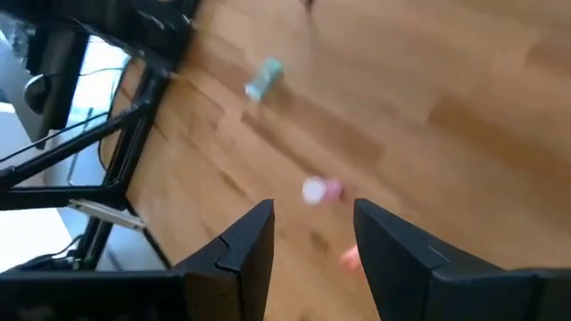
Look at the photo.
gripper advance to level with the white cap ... 196 mm
